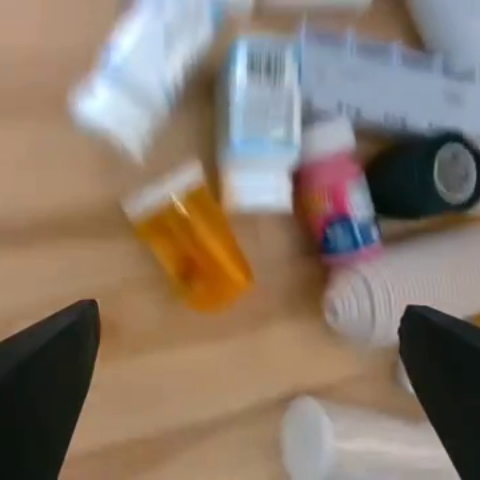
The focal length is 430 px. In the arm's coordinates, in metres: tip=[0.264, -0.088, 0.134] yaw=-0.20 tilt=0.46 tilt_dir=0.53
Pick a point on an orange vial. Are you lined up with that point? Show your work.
Orange vial: pixel (186, 250)
Where the gripper would land: (142, 267)
Gap right in the picture ~ 0.015 m
Gap up in the picture ~ 0.011 m
Picture right, in the arm's axes = (cos(yaw), sin(yaw)) = (cos(-0.20), sin(-0.20)) = (0.980, -0.199)
Picture up, in the arm's axes = (-sin(yaw), cos(yaw)) = (0.199, 0.980)
Move = gap right * picture right + gap up * picture up = 0.015 * (0.980, -0.199) + 0.011 * (0.199, 0.980) = (0.017, 0.008) m
Target = tip + move = (0.264, -0.088) + (0.017, 0.008) = (0.281, -0.080) m
Distance to move = sqrt(0.017**2 + 0.008**2) = 0.019 m
Lined up (within 0.02 m)? 0.019 < 0.02, so yes
